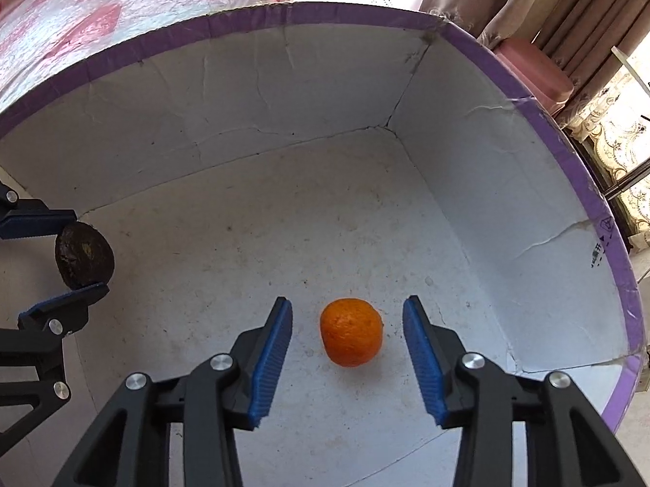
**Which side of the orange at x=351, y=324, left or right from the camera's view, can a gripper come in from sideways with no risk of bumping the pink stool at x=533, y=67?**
left

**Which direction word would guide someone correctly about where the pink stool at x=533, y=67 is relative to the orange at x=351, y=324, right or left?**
right

